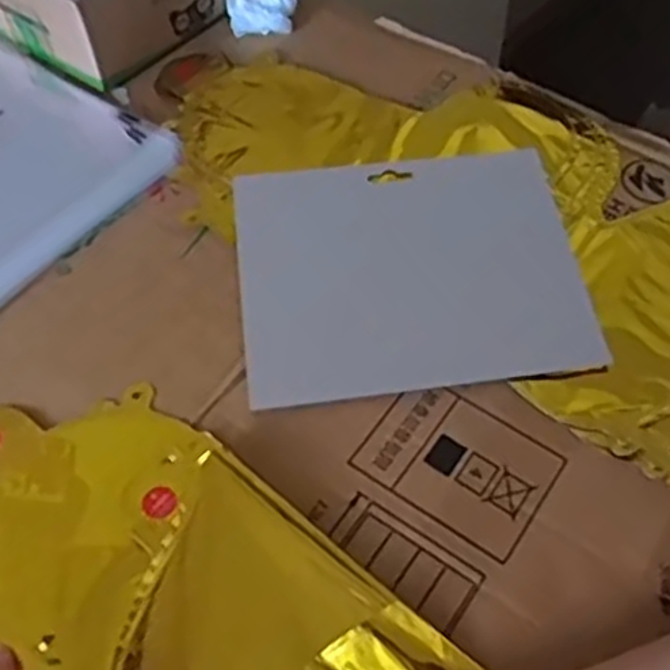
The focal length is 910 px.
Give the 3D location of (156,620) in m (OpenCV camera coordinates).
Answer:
(-0.075, 0.121, 0.406)

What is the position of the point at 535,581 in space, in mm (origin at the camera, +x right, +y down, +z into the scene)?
(94, 114, 426)

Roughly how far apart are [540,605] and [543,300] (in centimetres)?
17.2

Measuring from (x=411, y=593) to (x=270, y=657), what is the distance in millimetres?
69

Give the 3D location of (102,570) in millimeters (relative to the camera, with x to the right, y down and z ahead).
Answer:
(-102, 103, 421)

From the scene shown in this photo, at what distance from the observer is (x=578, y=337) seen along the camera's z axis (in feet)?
1.64

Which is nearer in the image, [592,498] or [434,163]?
[592,498]

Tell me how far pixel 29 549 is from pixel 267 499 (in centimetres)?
10.8

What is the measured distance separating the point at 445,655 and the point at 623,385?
0.17m

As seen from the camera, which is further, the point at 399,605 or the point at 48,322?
the point at 48,322

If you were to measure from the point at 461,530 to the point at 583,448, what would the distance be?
0.08 metres

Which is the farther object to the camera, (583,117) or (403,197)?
(583,117)

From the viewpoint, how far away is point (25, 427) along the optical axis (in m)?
0.47

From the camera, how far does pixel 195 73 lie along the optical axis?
0.63 m

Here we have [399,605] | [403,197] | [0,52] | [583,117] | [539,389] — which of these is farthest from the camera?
[0,52]

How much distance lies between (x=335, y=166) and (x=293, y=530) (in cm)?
25.1

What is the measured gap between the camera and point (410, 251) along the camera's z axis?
1.742 ft

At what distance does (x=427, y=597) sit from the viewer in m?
0.42

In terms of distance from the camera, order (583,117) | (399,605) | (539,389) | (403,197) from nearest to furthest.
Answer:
(399,605), (539,389), (403,197), (583,117)

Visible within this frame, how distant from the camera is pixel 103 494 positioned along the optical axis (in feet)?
1.46

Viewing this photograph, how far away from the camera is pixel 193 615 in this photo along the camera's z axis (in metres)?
0.41

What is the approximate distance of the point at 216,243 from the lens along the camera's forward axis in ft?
1.77

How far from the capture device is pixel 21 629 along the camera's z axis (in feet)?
1.35
